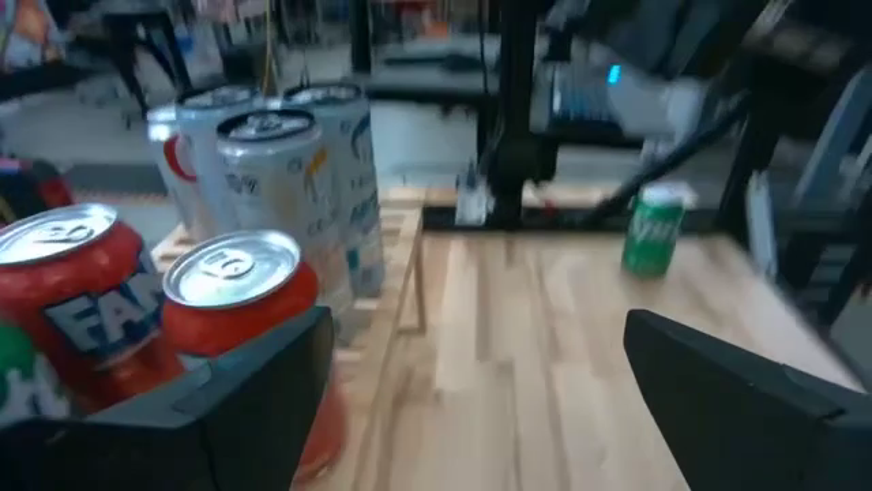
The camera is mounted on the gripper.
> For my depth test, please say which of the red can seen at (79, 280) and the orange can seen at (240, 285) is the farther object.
red can
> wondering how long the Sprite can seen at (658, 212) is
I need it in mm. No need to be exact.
128
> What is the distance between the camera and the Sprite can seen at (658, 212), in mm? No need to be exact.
567
